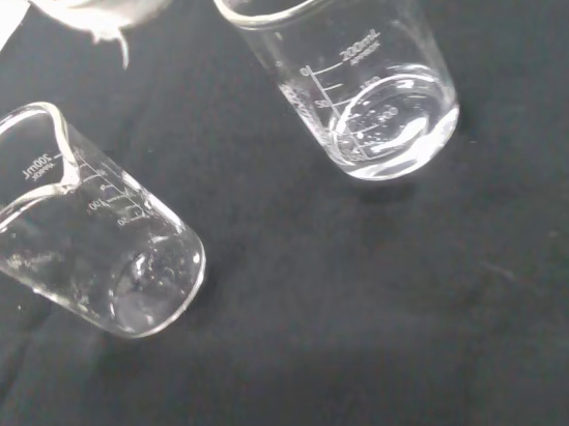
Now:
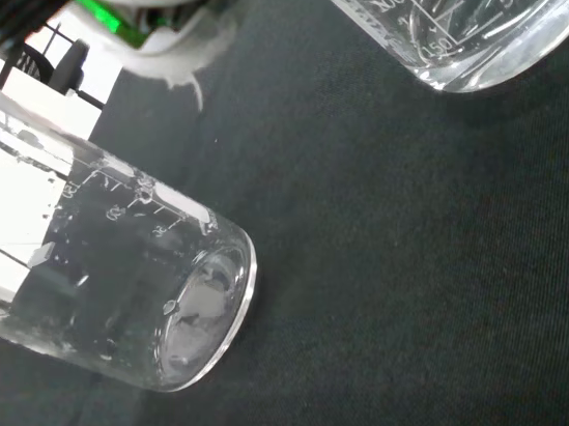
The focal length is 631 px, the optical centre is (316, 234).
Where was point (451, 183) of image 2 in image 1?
[351, 232]
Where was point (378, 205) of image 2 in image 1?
[302, 235]
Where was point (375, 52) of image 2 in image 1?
[300, 128]
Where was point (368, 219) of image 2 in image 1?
[295, 242]
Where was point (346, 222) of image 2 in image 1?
[278, 241]
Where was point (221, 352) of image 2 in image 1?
[176, 314]
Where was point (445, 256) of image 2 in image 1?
[346, 273]
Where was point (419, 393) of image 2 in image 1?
[328, 345]
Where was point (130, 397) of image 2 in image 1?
[81, 340]
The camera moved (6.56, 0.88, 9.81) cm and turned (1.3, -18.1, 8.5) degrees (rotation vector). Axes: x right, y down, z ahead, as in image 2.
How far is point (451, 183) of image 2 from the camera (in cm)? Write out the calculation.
Same point in image 1: (351, 232)
Lens distortion: small
Without the rotation = (351, 232) rotated by (-1.3, 18.1, -8.5) degrees = (561, 226)
Shift in x = 561 - 451 = 110 px
Pixels from centre = 561 - 316 = 245 px
Depth = (focal length * move right - pixels from centre * move ahead) / shift = (631 * 6.56 - 245 * 9.81) / 110 = (4139.36 - 2403.45) / 110 = 1735.91 / 110 = 15.8 cm
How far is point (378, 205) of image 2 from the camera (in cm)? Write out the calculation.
Same point in image 1: (302, 235)
Lens distortion: small
Without the rotation = (302, 235) rotated by (-1.3, 18.1, -8.5) degrees = (508, 237)
Shift in x = 508 - 378 = 130 px
Pixels from centre = 508 - 316 = 192 px
Depth = (focal length * move right - pixels from centre * move ahead) / shift = (631 * 6.56 - 192 * 9.81) / 130 = (4139.36 - 1883.52) / 130 = 2255.84 / 130 = 17.4 cm
